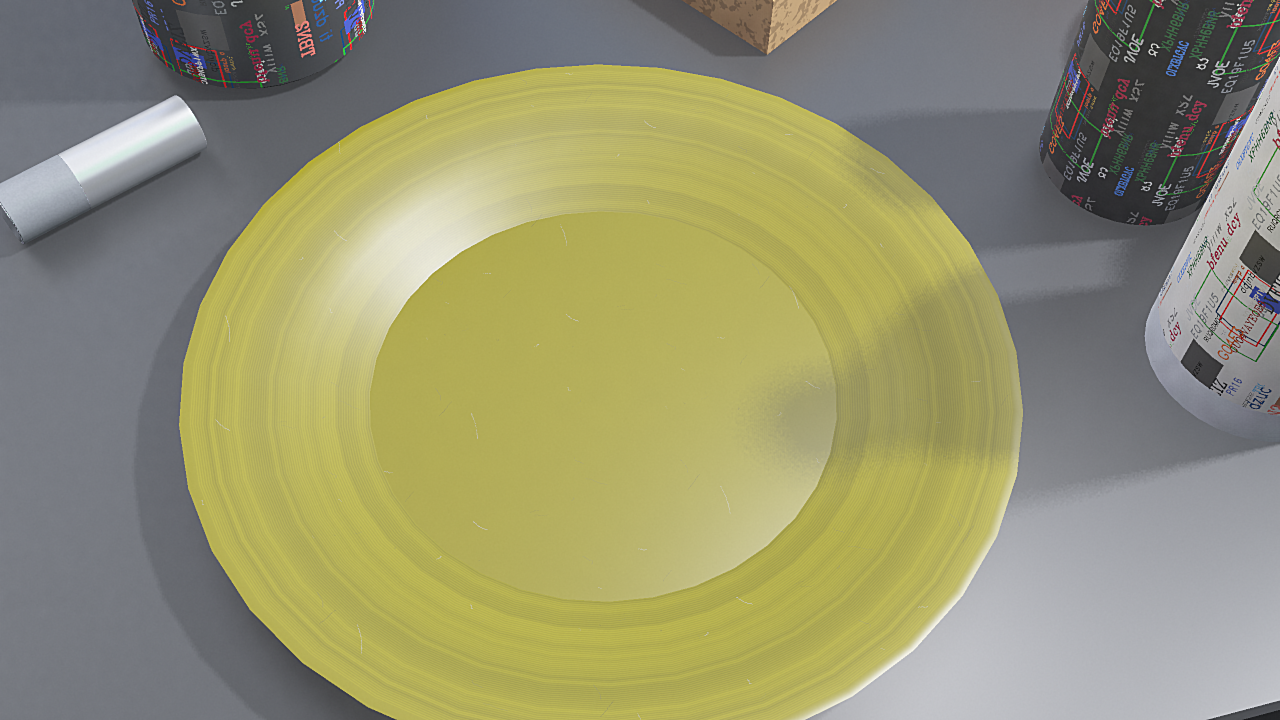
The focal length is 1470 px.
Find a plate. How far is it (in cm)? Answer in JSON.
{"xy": [601, 405], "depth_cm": 45.9}
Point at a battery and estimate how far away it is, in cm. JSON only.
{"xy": [100, 168], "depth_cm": 49.2}
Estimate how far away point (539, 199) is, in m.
0.504
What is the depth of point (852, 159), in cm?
50.0
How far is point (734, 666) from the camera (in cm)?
39.9
